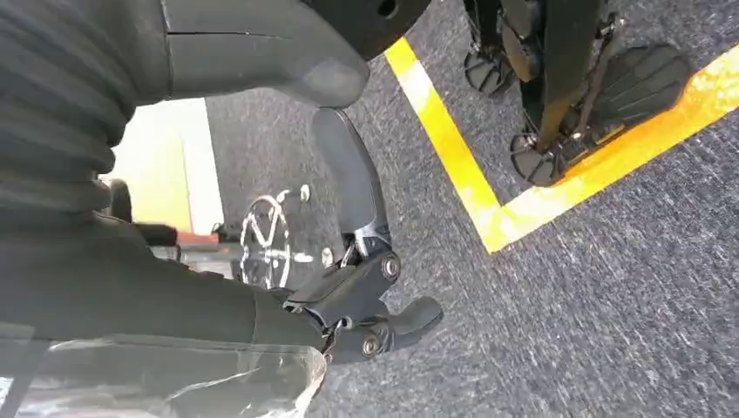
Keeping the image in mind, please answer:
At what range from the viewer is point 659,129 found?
19.02 inches

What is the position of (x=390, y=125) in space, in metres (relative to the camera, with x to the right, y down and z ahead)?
(0.046, -0.192, 0.842)

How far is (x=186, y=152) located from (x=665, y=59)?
1.624 m

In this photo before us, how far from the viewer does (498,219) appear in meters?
0.641

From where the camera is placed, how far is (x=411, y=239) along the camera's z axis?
2.554ft

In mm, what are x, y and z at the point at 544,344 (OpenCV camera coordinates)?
(267, 204, 575)

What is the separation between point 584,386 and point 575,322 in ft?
0.290

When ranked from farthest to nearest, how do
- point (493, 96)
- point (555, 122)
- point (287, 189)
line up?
point (287, 189) → point (493, 96) → point (555, 122)

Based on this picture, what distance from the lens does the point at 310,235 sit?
1060 millimetres

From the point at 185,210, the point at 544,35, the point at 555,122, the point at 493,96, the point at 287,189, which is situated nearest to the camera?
the point at 544,35

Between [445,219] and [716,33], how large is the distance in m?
0.446

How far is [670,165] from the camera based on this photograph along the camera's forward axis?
47.2 centimetres

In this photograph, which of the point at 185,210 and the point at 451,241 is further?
the point at 185,210

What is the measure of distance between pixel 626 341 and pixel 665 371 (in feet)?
0.162

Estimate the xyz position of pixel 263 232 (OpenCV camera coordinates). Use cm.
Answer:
(-33.6, 6.7, 119.0)

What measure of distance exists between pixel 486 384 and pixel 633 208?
0.366 metres

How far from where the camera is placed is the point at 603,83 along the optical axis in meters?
0.515

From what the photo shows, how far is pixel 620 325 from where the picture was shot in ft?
1.650

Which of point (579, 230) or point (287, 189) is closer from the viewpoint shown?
point (579, 230)

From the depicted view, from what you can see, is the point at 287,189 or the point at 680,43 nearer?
the point at 680,43

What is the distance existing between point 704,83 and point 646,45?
3.41 inches

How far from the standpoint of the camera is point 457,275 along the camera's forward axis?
69.5cm

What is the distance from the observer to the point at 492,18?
0.513 meters
